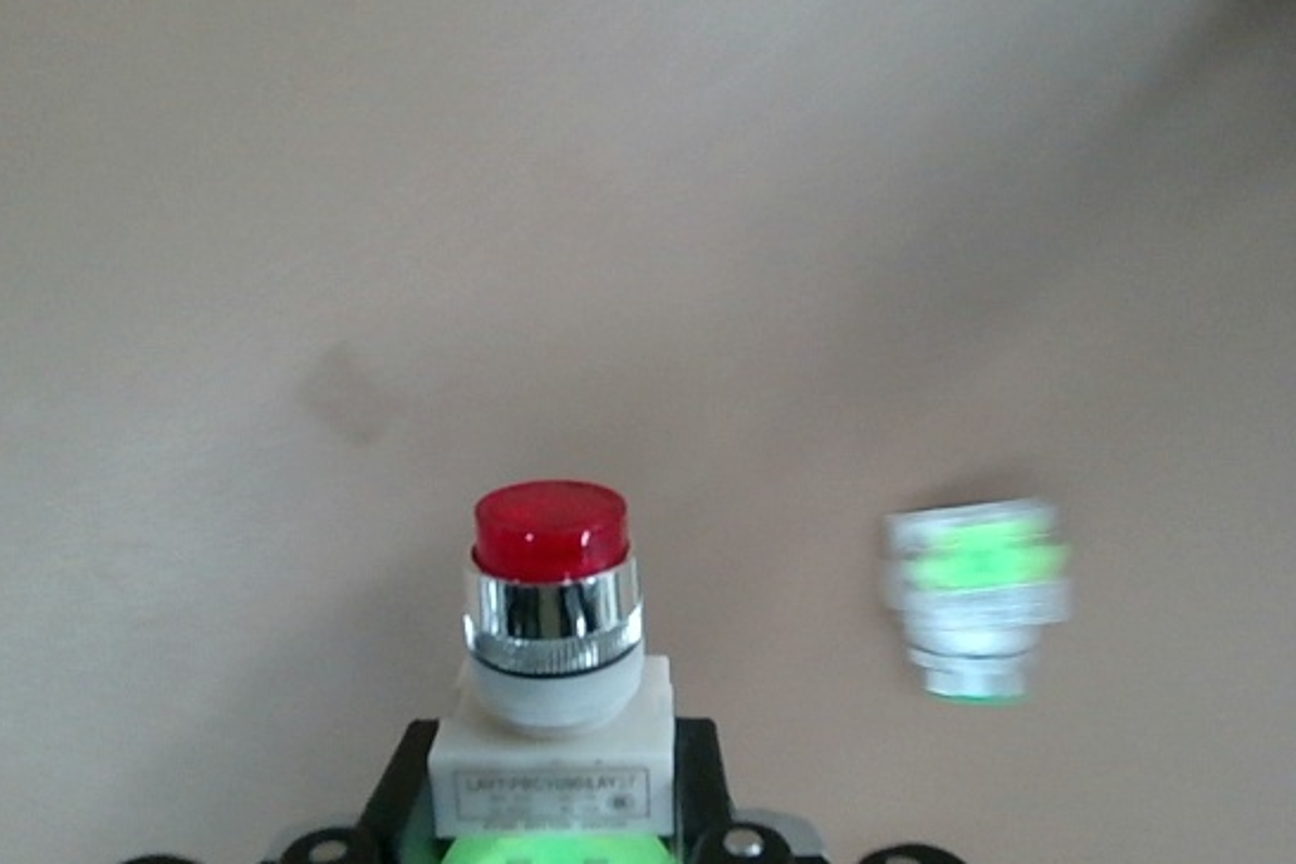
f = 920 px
Query: How broad is the red button? Reply in plain English.
Result: Approximately 2.3 cm.
Query: distance from camera to the red button? Reply in plain English.
Result: Close to 13.7 cm.
